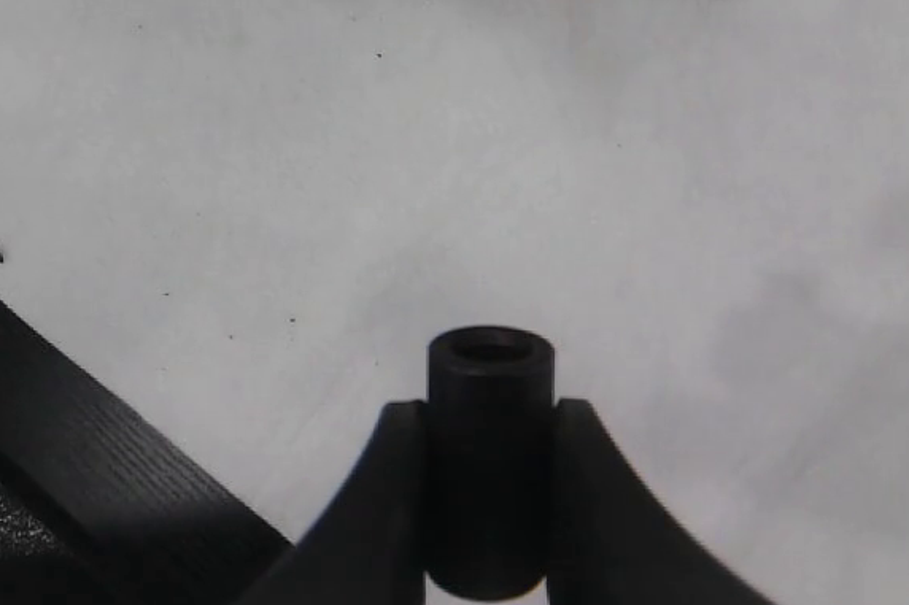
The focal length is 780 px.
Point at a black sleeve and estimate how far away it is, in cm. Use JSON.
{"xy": [491, 466], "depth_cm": 10.2}
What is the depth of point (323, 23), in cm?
30.6
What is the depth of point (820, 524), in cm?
26.4
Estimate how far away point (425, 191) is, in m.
0.293
